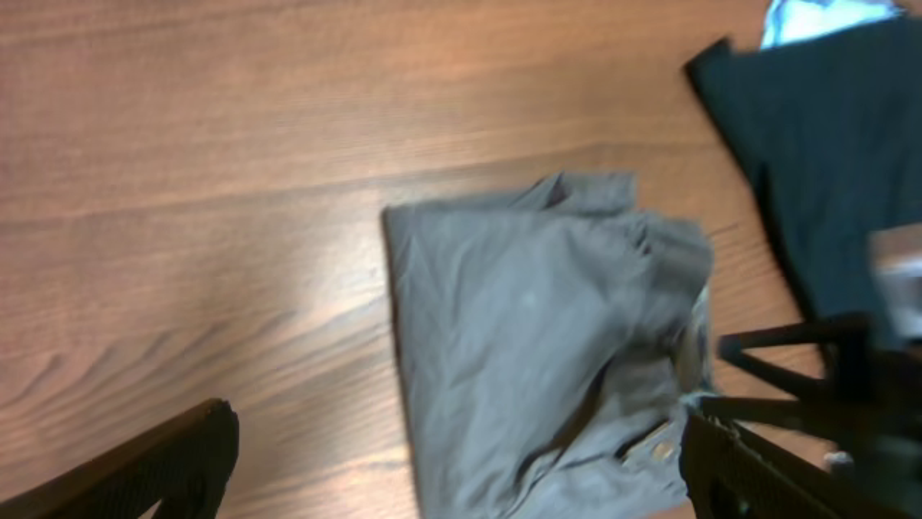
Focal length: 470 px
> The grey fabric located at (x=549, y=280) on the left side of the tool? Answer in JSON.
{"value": false}
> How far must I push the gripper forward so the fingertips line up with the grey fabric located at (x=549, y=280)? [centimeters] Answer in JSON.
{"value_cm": 26}
